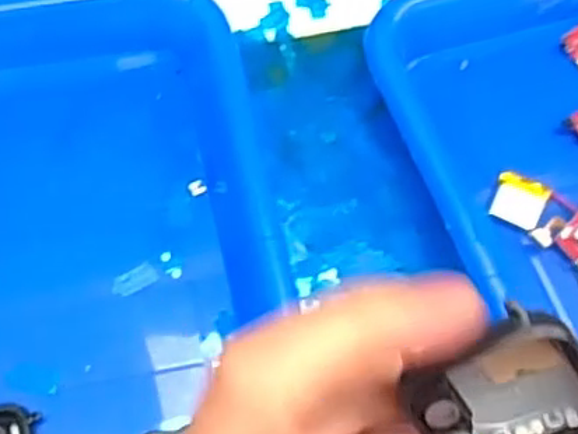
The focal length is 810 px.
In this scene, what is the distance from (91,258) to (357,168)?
0.112 meters

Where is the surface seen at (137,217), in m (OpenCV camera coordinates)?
(-0.059, 0.000, 0.313)

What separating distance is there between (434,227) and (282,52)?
0.332 ft

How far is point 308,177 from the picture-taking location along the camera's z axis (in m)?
0.326

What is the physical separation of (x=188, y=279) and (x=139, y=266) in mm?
19

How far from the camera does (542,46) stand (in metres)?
0.363

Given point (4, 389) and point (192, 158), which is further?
point (192, 158)

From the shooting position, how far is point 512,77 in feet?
1.161

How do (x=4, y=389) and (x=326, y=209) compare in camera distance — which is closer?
(x=4, y=389)

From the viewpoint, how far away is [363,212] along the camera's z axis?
12.74 inches

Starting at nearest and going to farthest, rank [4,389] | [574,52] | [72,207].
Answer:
[4,389] → [72,207] → [574,52]

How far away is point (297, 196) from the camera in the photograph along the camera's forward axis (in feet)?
1.052

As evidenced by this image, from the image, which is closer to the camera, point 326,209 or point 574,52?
point 326,209

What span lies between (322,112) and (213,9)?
0.062m

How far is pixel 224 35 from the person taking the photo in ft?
1.065

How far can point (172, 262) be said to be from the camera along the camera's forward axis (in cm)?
30.4

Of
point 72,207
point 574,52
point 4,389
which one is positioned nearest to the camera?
point 4,389

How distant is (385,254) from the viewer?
1.036 feet

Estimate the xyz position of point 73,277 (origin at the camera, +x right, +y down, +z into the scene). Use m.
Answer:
(-0.082, 0.023, 0.302)

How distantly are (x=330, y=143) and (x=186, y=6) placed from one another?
80 millimetres

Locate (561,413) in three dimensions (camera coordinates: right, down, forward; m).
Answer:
(0.060, 0.044, 0.188)

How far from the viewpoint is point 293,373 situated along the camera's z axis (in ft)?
0.446

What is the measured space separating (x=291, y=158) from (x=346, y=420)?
0.165 metres
